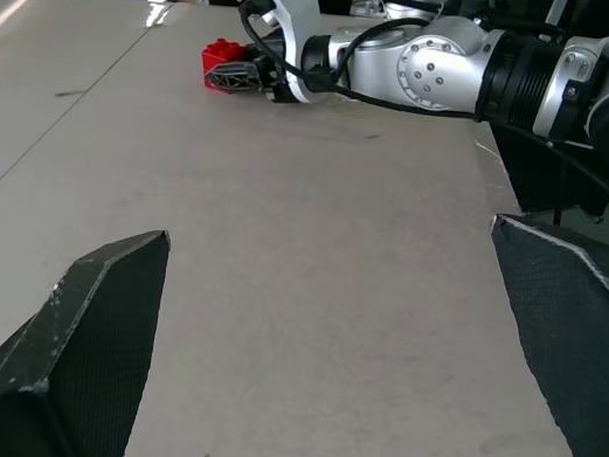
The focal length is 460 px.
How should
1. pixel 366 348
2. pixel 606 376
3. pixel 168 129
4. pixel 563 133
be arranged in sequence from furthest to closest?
pixel 168 129, pixel 563 133, pixel 366 348, pixel 606 376

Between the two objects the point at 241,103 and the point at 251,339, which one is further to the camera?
the point at 241,103

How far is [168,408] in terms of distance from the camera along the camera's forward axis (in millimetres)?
224

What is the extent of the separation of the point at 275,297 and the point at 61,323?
0.21m

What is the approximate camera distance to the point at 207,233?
0.31 meters

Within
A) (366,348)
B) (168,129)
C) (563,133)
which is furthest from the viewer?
(168,129)

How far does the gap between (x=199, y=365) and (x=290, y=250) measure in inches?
3.83

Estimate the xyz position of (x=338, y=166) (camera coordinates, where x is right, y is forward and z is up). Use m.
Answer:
(0.027, 0.375, 0.050)

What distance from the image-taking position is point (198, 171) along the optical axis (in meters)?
0.36

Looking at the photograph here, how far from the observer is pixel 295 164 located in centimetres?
37.6

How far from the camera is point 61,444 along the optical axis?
6.1 cm

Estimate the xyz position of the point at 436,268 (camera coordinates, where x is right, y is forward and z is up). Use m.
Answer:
(0.084, 0.298, -0.025)

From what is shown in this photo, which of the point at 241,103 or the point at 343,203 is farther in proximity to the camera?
the point at 241,103

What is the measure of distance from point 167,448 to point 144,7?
64.9 cm

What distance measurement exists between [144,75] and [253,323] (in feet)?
1.15

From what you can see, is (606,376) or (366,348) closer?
(606,376)

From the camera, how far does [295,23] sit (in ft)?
1.24

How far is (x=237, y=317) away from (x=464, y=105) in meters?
0.22

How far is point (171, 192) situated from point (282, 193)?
0.275ft

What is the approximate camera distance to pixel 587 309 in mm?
72

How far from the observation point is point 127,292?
0.258 feet

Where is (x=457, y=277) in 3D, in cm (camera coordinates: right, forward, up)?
(9.6, 29.2, -3.1)

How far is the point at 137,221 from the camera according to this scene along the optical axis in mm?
319
